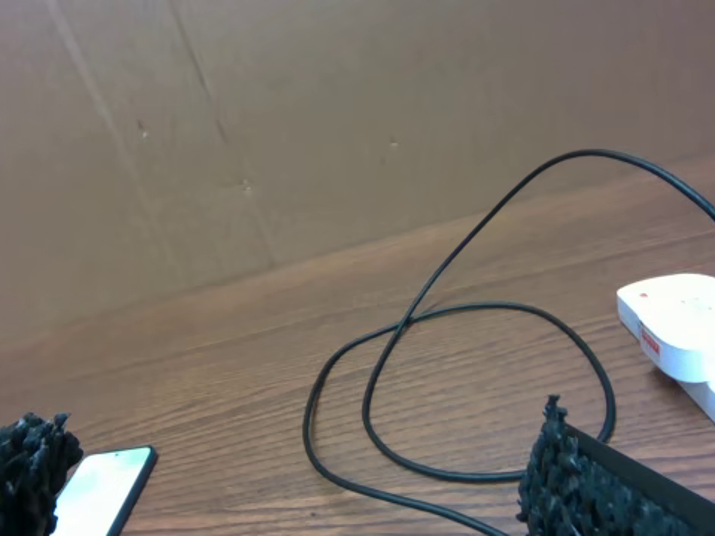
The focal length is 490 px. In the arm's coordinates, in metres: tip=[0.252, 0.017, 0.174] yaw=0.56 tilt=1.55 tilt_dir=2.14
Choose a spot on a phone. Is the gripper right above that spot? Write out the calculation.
Phone: pixel (99, 498)
Where the gripper would land: below the image
Offset right in the image ≈ -0.228 m
Offset up in the image ≈ 0.183 m
Image right, in the arm's axes = (cos(yaw), sin(yaw)) = (cos(0.56), sin(0.56)) = (0.847, 0.531)
Image up, in the arm's axes = (-sin(yaw), cos(yaw)) = (-0.531, 0.847)
Move = offset right × image right + offset up × image up = -0.228 × (0.847, 0.531) + 0.183 × (-0.531, 0.847) = (-0.290, 0.034) m
Goal = tip + move = (0.252, 0.017) + (-0.290, 0.034) = (-0.038, 0.051) m
Length of the move = √((-0.290)² + 0.034²) = 0.292 m
Lined up (within 0.02 m)? 0.292 ≥ 0.02, so no
